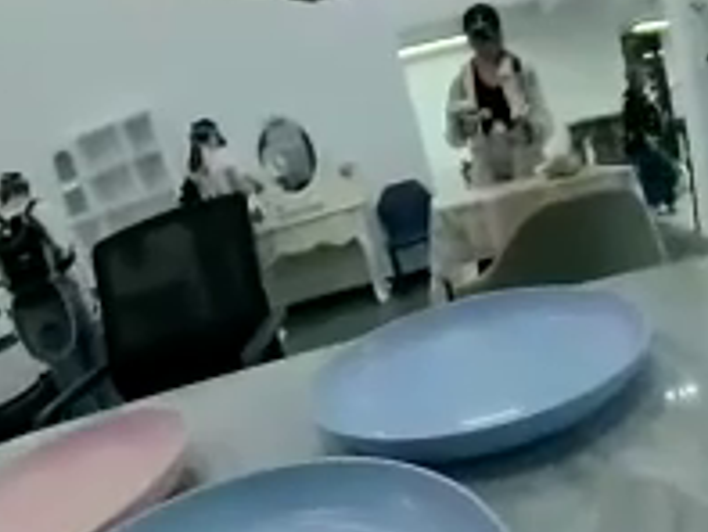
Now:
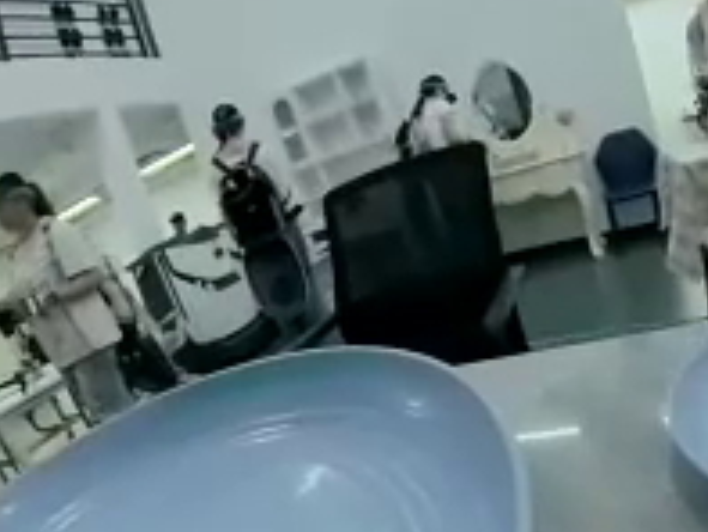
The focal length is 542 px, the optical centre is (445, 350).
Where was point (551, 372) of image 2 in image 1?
[257, 382]
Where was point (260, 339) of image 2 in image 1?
[38, 402]
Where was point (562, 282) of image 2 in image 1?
[341, 324]
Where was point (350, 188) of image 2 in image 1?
[124, 239]
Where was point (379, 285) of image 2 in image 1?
[154, 334]
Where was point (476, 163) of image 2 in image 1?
[238, 210]
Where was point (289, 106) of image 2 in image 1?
[70, 157]
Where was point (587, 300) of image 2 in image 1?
hidden
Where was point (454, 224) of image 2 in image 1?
[219, 272]
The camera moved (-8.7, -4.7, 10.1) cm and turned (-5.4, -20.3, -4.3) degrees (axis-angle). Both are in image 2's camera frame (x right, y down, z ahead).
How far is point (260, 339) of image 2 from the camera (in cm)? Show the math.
Same point in image 1: (38, 402)
Lens distortion: too large to triangulate
Estimated depth ≈ 394.0 cm
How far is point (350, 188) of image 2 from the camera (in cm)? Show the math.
Same point in image 1: (124, 239)
Lens distortion: too large to triangulate
Estimated depth ≈ 142.2 cm
